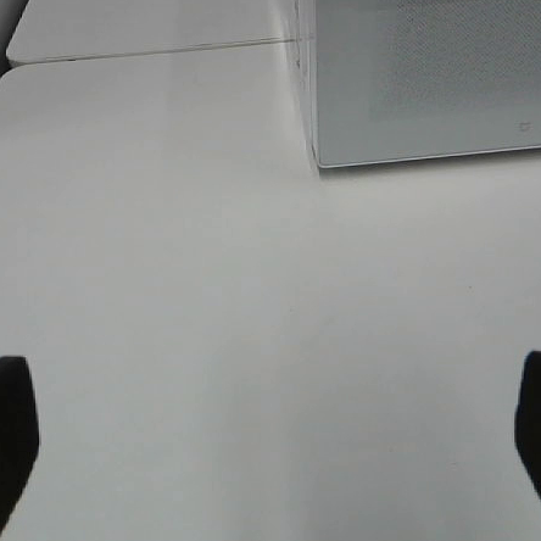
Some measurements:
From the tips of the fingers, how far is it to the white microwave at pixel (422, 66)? 37.2 centimetres
